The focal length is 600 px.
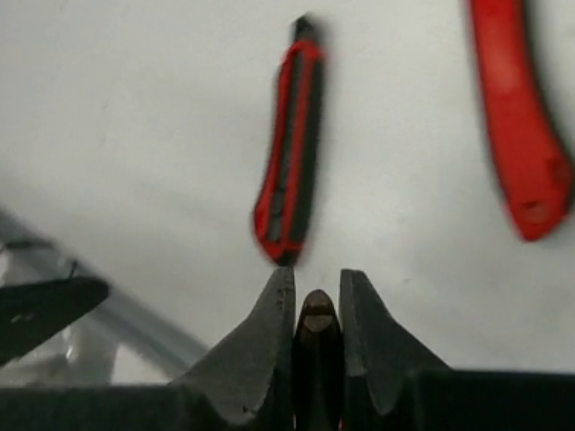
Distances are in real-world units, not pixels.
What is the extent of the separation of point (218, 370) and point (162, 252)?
1.353 ft

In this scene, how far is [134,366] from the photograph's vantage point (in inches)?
20.12

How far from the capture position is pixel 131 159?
50.8 cm

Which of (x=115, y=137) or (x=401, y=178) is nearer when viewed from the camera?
(x=401, y=178)

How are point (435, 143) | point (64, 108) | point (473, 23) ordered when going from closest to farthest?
1. point (473, 23)
2. point (435, 143)
3. point (64, 108)

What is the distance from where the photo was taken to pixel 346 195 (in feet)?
1.207

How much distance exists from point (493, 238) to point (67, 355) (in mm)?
425

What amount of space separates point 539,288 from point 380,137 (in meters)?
0.122

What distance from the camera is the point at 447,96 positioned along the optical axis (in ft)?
1.049

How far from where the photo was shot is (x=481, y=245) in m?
0.313

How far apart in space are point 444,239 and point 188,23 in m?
0.258

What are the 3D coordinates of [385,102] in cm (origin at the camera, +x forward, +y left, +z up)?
(34.6, -5.7, 6.6)

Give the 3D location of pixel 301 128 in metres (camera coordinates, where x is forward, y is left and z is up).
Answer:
(0.369, -0.009, 0.054)

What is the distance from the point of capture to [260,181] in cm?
41.5

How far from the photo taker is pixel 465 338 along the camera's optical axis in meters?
0.323

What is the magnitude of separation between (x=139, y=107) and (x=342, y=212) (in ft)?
0.713

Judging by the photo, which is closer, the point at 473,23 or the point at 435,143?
the point at 473,23

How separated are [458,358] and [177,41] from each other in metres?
0.308

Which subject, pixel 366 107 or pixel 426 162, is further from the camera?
pixel 366 107

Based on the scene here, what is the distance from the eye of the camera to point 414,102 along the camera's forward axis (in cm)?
33.4

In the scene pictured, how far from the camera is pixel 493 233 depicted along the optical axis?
308 mm

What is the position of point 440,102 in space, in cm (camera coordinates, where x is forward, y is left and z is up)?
(32.3, -8.4, 6.2)

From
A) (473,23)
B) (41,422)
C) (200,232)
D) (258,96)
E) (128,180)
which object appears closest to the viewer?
(41,422)
